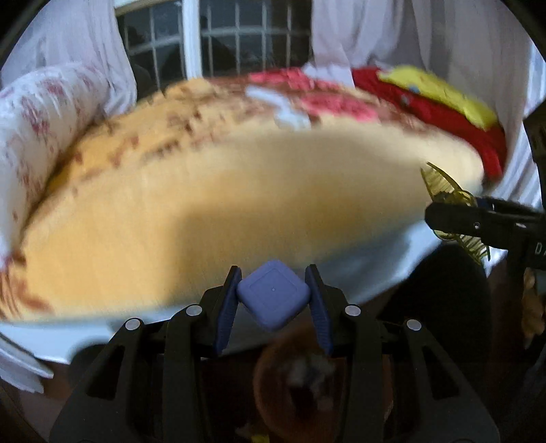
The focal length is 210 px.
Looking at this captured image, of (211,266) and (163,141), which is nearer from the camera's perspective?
(211,266)

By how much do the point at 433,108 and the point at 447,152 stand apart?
1.021 feet

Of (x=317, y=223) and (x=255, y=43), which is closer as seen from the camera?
(x=317, y=223)

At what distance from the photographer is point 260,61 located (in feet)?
2.256

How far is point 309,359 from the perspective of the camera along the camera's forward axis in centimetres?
45.5

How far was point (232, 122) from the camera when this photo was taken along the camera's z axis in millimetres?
348

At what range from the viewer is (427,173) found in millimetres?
149

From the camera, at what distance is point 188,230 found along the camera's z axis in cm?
15.1

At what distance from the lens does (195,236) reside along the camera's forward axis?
0.489 ft

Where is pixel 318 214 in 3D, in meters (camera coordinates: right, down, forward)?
(0.036, -0.006, 0.168)

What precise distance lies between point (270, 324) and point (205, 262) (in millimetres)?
74

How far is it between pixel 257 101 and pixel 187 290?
0.420 metres

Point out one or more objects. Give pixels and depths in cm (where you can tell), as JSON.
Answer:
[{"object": "small blue-violet square case", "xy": [273, 295], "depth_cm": 9.9}, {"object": "yellow-orange blanket", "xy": [204, 211], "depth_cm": 16.1}, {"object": "brown round bin", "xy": [307, 385], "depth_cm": 40.8}, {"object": "barred window", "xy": [218, 37]}, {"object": "crumpled white scrap", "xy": [288, 110], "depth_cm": 38.6}]

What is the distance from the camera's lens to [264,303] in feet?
0.318

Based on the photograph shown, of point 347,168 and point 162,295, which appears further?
point 347,168

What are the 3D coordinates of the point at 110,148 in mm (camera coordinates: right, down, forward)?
(-302, -134, 281)

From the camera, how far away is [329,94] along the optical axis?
526 mm

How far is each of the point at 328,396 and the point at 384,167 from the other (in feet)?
1.765
